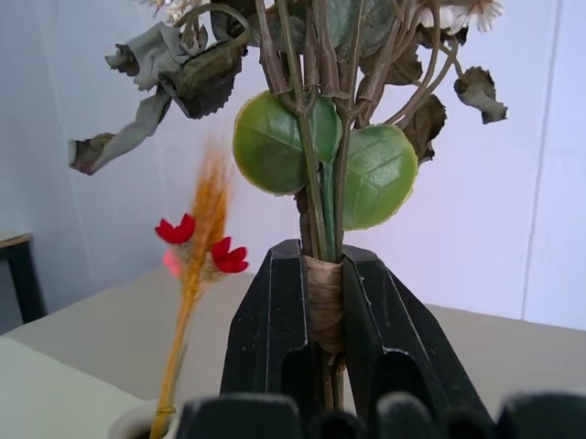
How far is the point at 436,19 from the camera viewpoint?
105 mm

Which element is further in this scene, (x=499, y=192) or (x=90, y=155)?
(x=499, y=192)

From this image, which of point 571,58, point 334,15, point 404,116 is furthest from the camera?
point 571,58

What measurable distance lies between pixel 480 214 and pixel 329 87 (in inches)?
22.70

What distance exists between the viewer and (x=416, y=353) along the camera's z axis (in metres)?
0.060

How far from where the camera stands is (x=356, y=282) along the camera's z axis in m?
0.076

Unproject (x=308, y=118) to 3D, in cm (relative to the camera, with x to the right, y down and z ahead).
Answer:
(0.5, -2.4, 8.7)

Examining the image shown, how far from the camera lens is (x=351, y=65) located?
8.8cm

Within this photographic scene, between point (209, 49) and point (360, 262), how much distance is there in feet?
0.220

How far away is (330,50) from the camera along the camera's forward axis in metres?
0.086

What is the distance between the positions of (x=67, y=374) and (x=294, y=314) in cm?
60.0

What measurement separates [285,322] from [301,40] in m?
0.066

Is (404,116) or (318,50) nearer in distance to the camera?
(318,50)

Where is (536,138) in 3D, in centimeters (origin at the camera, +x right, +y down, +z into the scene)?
(36.2, -11.7, 52.2)

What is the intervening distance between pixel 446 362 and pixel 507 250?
23.94 inches

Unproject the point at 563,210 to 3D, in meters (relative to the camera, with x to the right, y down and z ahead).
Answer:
(0.407, -0.012, 0.528)

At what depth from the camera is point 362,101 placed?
0.303 feet

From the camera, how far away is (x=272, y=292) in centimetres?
7.0

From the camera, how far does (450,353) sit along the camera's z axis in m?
0.063

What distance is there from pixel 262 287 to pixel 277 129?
3.9cm

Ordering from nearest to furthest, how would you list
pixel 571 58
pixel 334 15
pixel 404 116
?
pixel 334 15
pixel 404 116
pixel 571 58

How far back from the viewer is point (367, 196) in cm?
9.1

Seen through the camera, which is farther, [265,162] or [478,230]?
[478,230]
